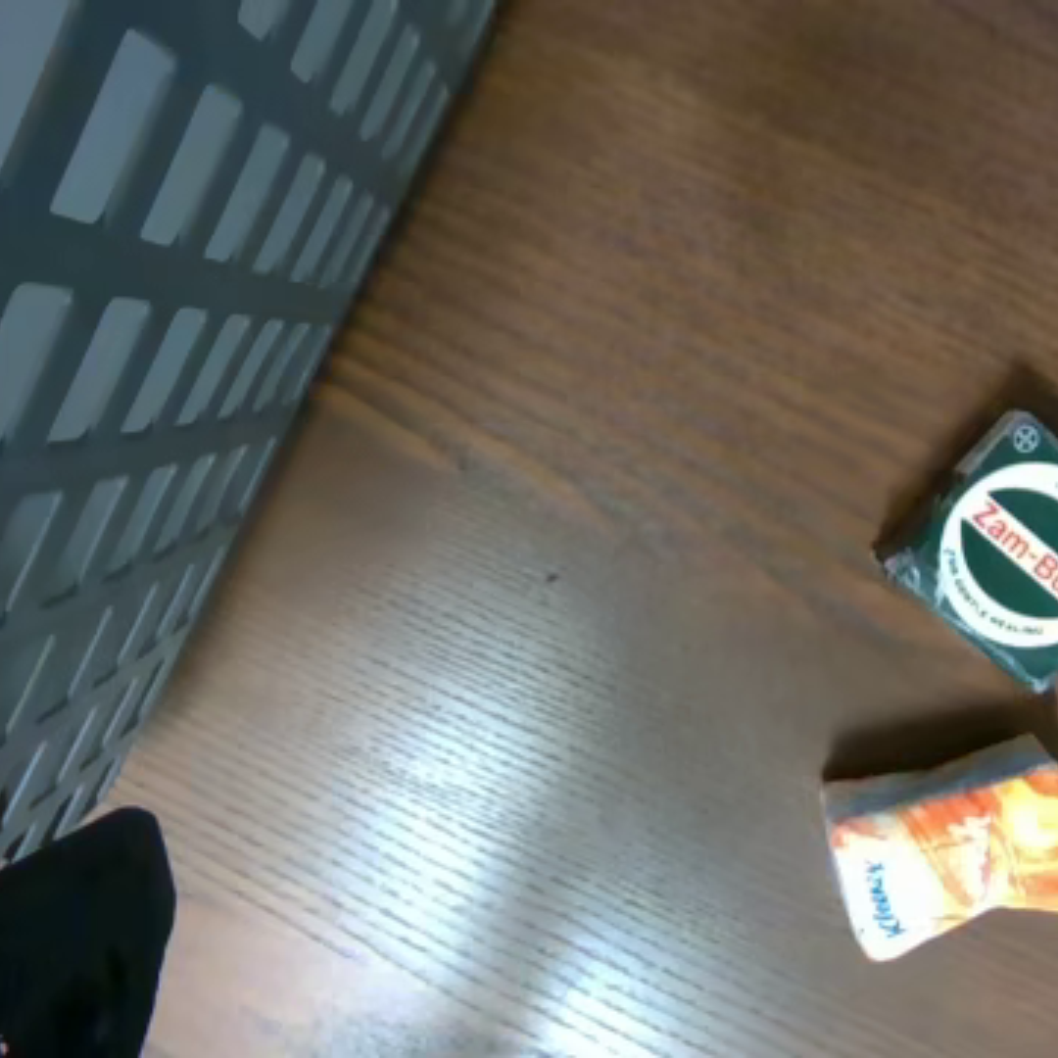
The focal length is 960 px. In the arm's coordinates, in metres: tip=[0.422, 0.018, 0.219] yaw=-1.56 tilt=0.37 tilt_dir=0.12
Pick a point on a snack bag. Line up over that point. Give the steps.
Snack bag: at (950, 836)
Going straight down, the gripper lands at: (644, 571)
Offset right in the picture ~ 0.094 m
Offset up in the picture ~ -0.074 m
Picture right, in the arm's axes = (cos(yaw), sin(yaw)) = (cos(-1.56), sin(-1.56)) = (0.011, -1.000)
Picture up, in the arm's axes = (-sin(yaw), cos(yaw)) = (1.000, 0.011)
Move = offset right * picture right + offset up * picture up = 0.094 * (0.011, -1.000) + (-0.074) * (1.000, 0.011) = (-0.073, -0.095) m
Target = tip + move = (0.422, 0.018) + (-0.073, -0.095) = (0.349, -0.077) m
Distance to move = sqrt((-0.073)**2 + (-0.095)**2) = 0.120 m
Lined up already (within 0.02 m)? 0.120 >= 0.02, so no
